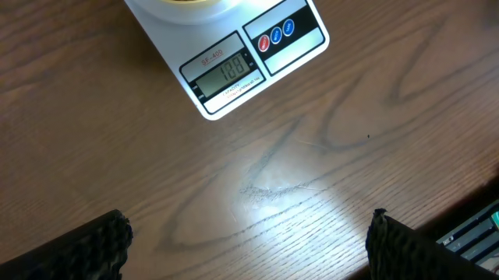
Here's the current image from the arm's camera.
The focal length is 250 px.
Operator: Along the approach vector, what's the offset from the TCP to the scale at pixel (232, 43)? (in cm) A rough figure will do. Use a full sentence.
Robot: The remaining forward travel before the fingers are even with the scale is 19 centimeters.
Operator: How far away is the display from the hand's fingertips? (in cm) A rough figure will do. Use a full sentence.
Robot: Measured from the fingertips, the display is 18 centimeters away.
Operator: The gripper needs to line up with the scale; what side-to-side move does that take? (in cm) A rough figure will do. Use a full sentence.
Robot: Lining my fingers up with the scale takes a sideways move of 2 centimeters left.
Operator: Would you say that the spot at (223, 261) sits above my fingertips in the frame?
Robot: No.
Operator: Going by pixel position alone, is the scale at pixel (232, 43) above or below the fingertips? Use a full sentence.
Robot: The scale at pixel (232, 43) appears above the fingertips in the photo.
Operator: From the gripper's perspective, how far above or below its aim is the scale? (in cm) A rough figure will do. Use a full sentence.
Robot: The up/down move of the end effector in its own frame that lines it up with the scale is 5 centimeters up.
